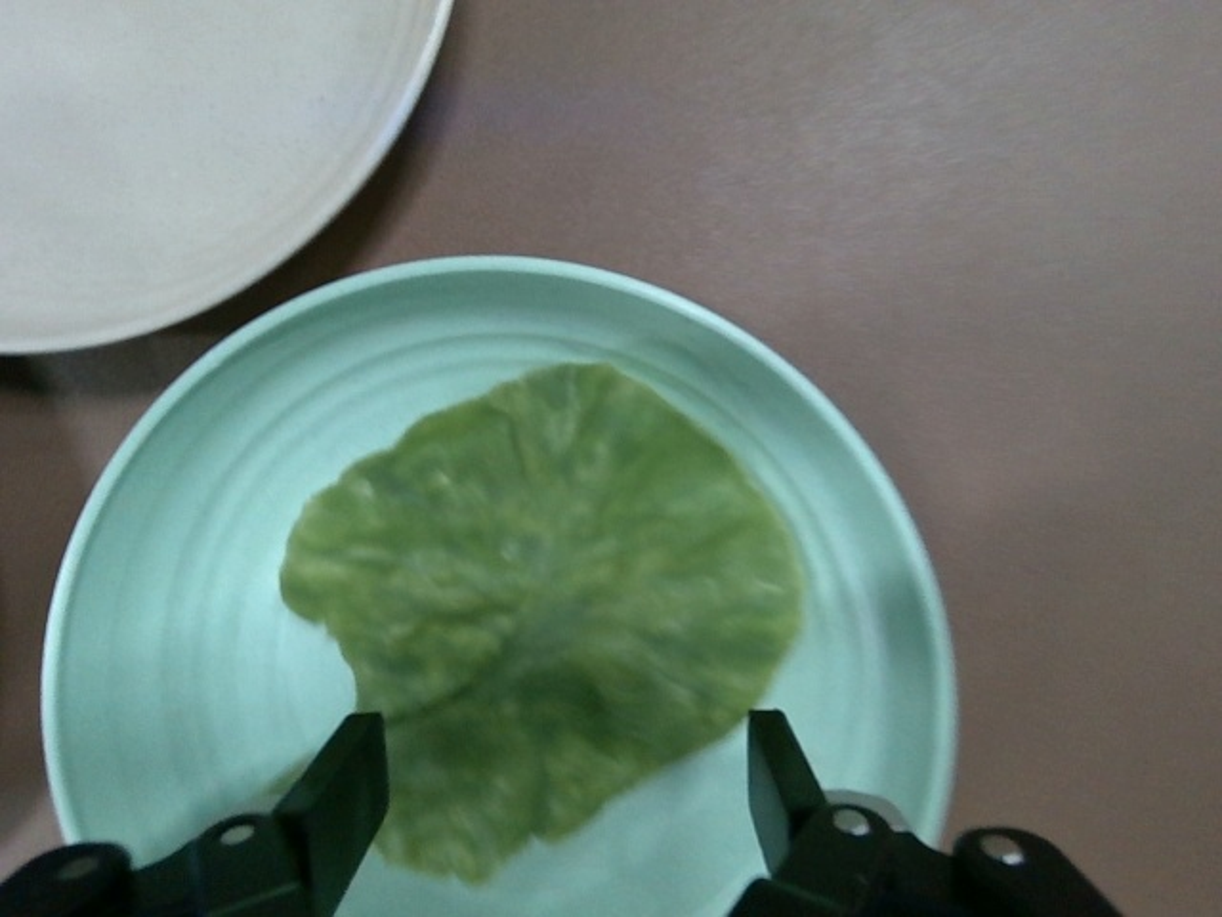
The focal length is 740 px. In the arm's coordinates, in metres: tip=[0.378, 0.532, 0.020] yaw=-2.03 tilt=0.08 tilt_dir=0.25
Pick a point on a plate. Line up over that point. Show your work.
Plate: at (165, 631)
Spot straight below the gripper: (570, 717)
Gap right in the picture ≈ -0.093 m
Gap up in the picture ≈ 0.022 m
Picture right, in the arm's axes = (cos(yaw), sin(yaw)) = (cos(-2.03), sin(-2.03)) = (-0.443, -0.896)
Picture up, in the arm's axes = (-sin(yaw), cos(yaw)) = (0.896, -0.443)
Move = gap right · picture right + gap up · picture up = -0.093 · (-0.443, -0.896) + 0.022 · (0.896, -0.443) = (0.061, 0.074) m
Goal = tip + move = (0.378, 0.532) + (0.061, 0.074) = (0.439, 0.606) m
Length of the move = √(0.061² + 0.074²) = 0.096 m
Lined up before moving (within 0.02 m)? 0.096 ≥ 0.02, so no
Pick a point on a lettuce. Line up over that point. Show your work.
Lettuce: at (554, 583)
Spot straight below the gripper: (570, 717)
Gap right in the picture ≈ -0.003 m
Gap up in the picture ≈ 0.032 m
Picture right, in the arm's axes = (cos(yaw), sin(yaw)) = (cos(-2.03), sin(-2.03)) = (-0.443, -0.896)
Picture up, in the arm's axes = (-sin(yaw), cos(yaw)) = (0.896, -0.443)
Move = gap right · picture right + gap up · picture up = -0.003 · (-0.443, -0.896) + 0.032 · (0.896, -0.443) = (0.030, -0.011) m
Goal = tip + move = (0.378, 0.532) + (0.030, -0.011) = (0.408, 0.521) m
Length of the move = √(0.030² + (-0.011)²) = 0.032 m
Lined up before moving (within 0.02 m)? 0.032 ≥ 0.02, so no
